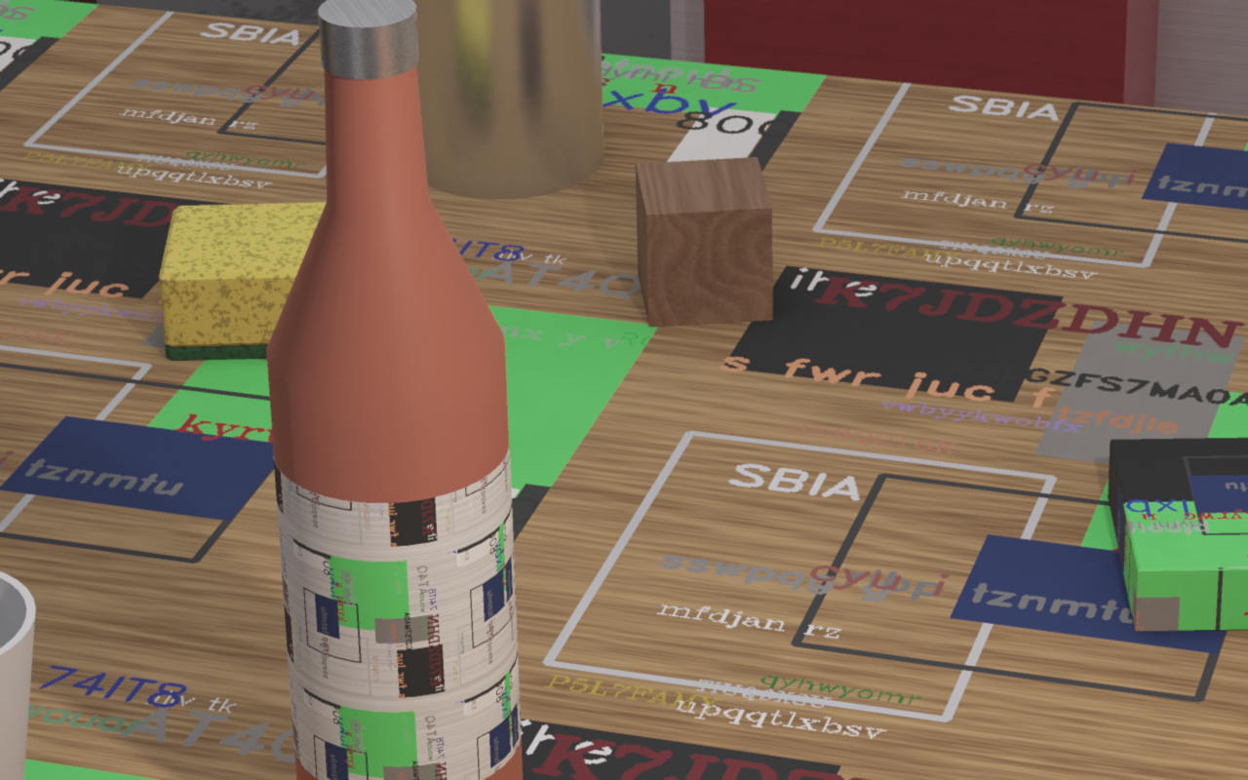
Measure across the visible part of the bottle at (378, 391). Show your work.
Physical span ≈ 7.5 cm
Edges: (269, 396), (506, 386)
Apparent span = √((506 - 269)² + (396 - 386)²) = 237 px
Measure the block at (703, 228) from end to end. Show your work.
Physical span ≈ 7.3 cm
Edges: (700, 160), (709, 323)
Apparent span = √((709 - 700)² + (323 - 160)²) = 163 px
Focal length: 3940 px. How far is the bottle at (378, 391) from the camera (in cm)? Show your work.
Distance = focal length × physical span / apparent span = 3940 × 7.5 / 237 = 124.7 cm
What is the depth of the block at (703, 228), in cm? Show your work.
Distance = focal length × physical span / apparent span = 3940 × 7.3 / 163 = 176.5 cm
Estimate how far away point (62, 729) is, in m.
1.41
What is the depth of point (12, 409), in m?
1.63
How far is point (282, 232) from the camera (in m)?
1.68
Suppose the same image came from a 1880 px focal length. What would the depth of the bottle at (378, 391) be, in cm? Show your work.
Distance = focal length × physical span / apparent span = 1880 × 7.5 / 237 = 59.5 cm
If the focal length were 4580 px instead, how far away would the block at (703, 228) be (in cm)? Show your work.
Distance = focal length × physical span / apparent span = 4580 × 7.3 / 163 = 205.1 cm
